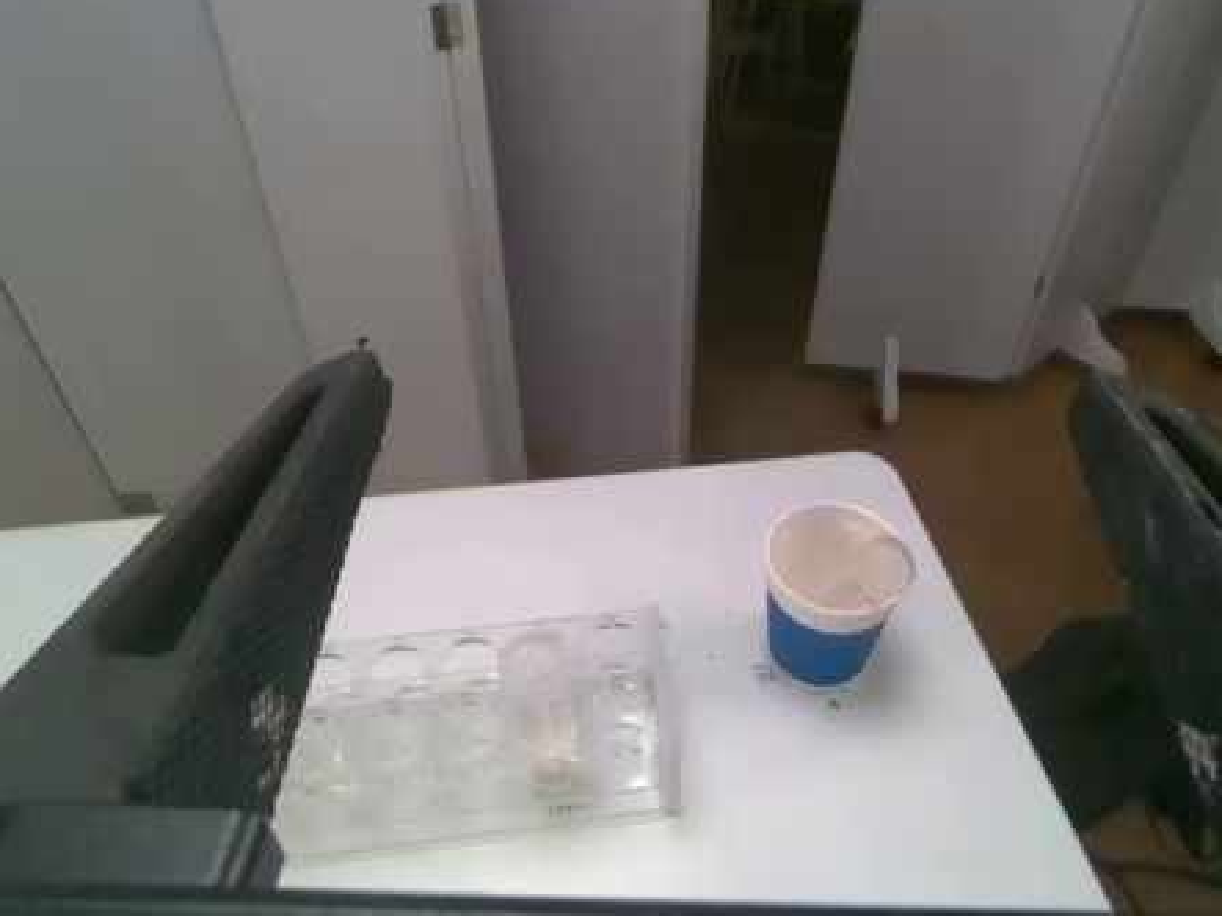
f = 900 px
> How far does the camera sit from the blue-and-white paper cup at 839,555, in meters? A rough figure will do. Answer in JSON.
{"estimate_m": 0.48}
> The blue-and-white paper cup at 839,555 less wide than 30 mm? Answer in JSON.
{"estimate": false}
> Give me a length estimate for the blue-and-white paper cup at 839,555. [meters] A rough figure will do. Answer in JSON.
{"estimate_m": 0.10}
